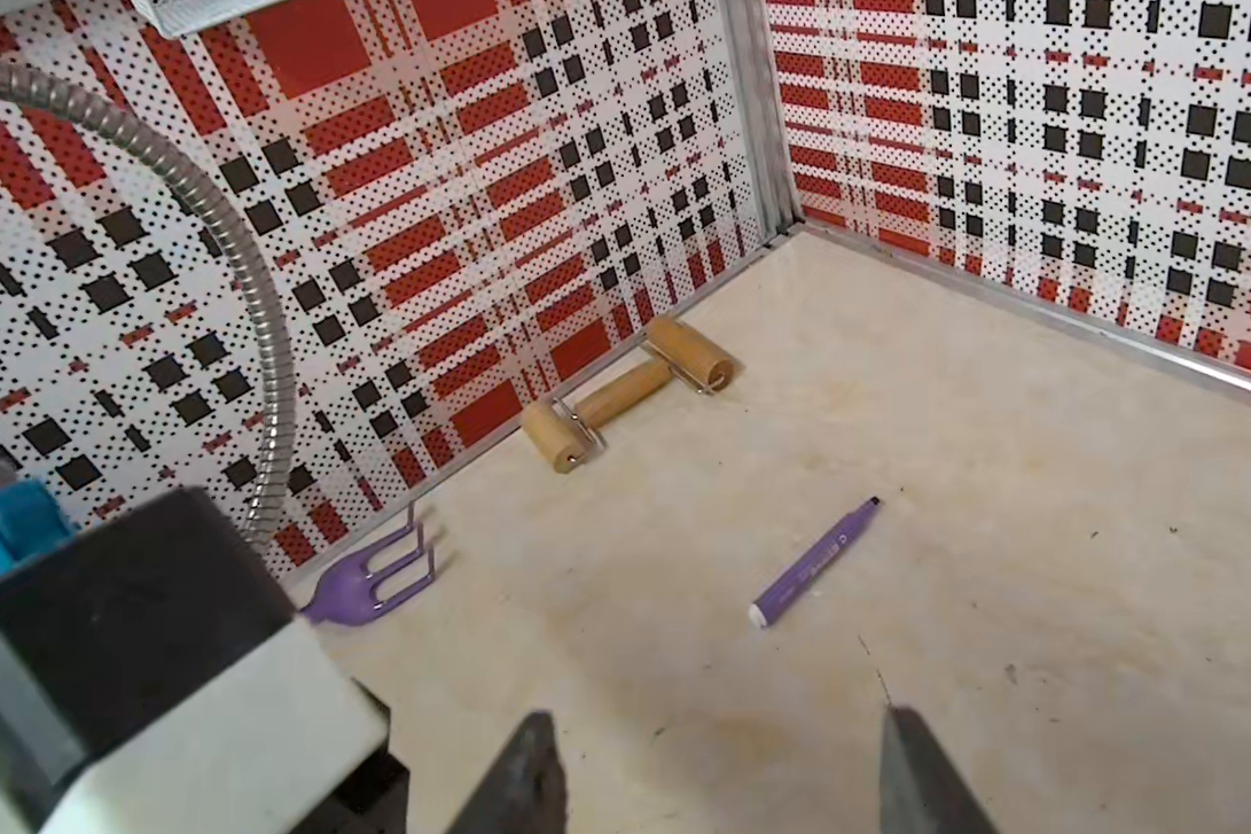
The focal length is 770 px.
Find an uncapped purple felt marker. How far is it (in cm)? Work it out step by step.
Pixel: (812, 564)
Edges: (754, 622), (878, 498)
Size in the image = √((878 − 754)² + (622 − 498)²) = 175 px
Real size ≈ 12.2 cm
Distance = focal length × real size ÷ size in the image = 770 × 12.2 ÷ 175 = 53.7 cm
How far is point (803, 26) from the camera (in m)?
0.78
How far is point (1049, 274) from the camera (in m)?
0.72
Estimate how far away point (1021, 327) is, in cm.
67.3
